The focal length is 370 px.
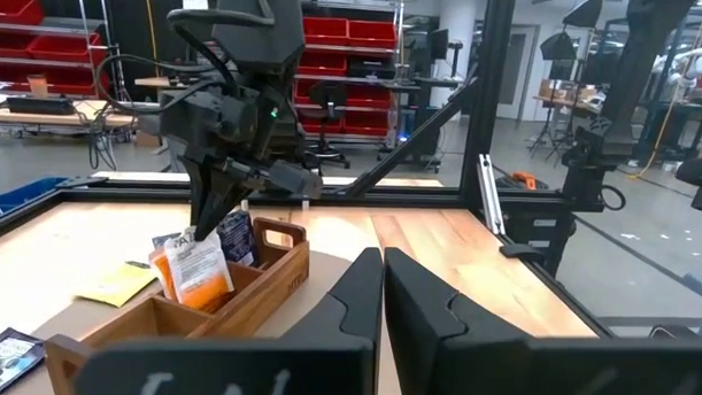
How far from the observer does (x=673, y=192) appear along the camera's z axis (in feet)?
12.514

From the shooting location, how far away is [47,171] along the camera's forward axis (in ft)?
9.634

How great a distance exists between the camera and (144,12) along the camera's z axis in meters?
4.037

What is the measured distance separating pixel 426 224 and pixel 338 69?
12.583ft

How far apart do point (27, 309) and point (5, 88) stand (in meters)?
2.625

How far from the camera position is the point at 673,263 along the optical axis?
2.342 m

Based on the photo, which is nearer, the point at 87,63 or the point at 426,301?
the point at 426,301

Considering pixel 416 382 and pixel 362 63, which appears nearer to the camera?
pixel 416 382

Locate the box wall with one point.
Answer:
(210,314)

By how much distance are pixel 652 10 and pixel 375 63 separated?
380.4 centimetres

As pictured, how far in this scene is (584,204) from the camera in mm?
737

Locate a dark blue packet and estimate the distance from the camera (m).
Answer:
[234,235], 0.408 m

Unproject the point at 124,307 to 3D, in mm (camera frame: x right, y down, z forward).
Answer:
(-233, 113, 377)

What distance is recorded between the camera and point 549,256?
742mm

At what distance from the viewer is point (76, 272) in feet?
1.417

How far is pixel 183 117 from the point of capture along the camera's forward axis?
0.923 ft

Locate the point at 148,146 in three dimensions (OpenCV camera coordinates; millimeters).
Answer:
(-2061, -520, 3772)

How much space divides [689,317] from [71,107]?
3229 millimetres

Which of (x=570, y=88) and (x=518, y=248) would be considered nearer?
(x=518, y=248)
